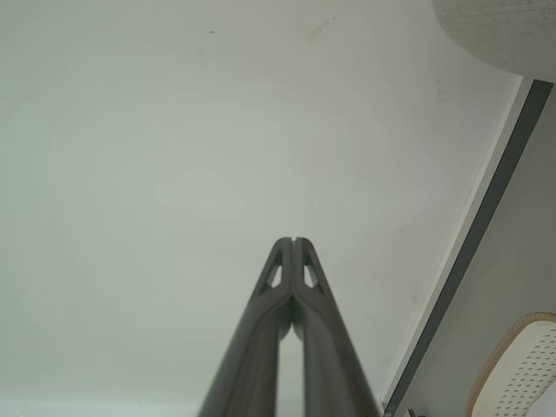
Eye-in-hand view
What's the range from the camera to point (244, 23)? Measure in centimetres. 48.1 centimetres
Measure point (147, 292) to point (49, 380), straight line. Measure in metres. 0.498 metres
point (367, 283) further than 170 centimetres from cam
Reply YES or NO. NO
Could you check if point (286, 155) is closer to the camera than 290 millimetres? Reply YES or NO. NO
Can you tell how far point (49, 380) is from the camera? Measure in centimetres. 89.2 centimetres
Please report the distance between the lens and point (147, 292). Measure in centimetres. 73.6 centimetres
